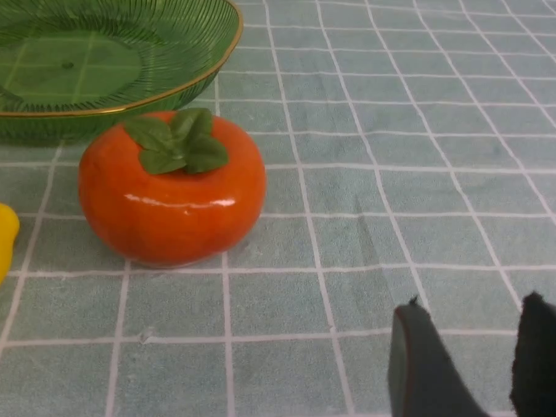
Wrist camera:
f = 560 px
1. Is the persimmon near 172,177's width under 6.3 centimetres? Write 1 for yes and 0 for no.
0
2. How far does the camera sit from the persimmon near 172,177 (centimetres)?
24.5 centimetres
